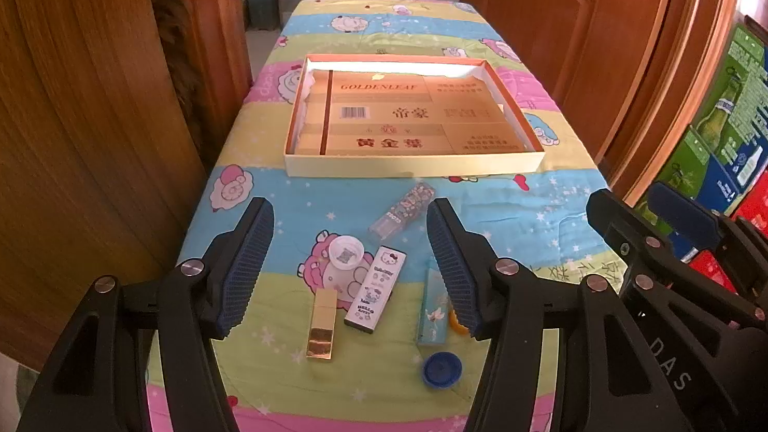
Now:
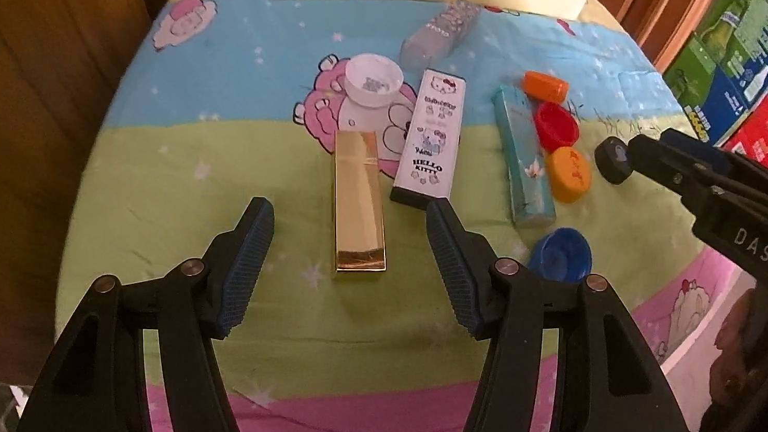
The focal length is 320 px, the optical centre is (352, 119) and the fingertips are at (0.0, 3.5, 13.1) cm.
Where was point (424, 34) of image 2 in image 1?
[384, 221]
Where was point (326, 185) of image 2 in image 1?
[311, 313]
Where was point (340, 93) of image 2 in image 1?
[326, 259]
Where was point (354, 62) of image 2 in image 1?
[336, 241]
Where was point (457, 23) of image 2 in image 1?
[410, 209]
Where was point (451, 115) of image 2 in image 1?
[388, 279]
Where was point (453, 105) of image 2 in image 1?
[391, 272]
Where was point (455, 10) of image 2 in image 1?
[413, 196]
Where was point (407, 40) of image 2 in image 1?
[370, 227]
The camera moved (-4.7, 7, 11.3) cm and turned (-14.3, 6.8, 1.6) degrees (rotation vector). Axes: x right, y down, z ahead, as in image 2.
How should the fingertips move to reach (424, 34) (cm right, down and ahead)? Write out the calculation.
Match in image 1: (384, 221)
Lens distortion: too large to triangulate
Estimated depth ≈ 18.1 cm
Right of the camera ≈ 4.3 cm
Down from the camera ≈ -5.0 cm
Offset = (right, down, depth) − fingertips = (4.3, -5.0, 18.1) − (0.0, 3.5, 13.1) = (4.3, -8.5, 5.0) cm
Would closing now pinch that exact spot? no
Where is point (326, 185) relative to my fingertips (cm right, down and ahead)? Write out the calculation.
Match in image 1: (311, 313)
Lens distortion: too large to triangulate
Estimated depth ≈ 13.6 cm
Right of the camera = (x − centre x) × depth ÷ focal length = (326 − 352) × 13.6 ÷ 320 = -1.1 cm
Down from the camera = (y − centre y) × depth ÷ focal length = (185 − 119) × 13.6 ÷ 320 = 2.8 cm
Offset = (right, down, depth) − fingertips = (-1.1, 2.8, 13.6) − (0.0, 3.5, 13.1) = (-1.1, -0.7, 0.5) cm
Would closing now pinch that exact spot? maybe
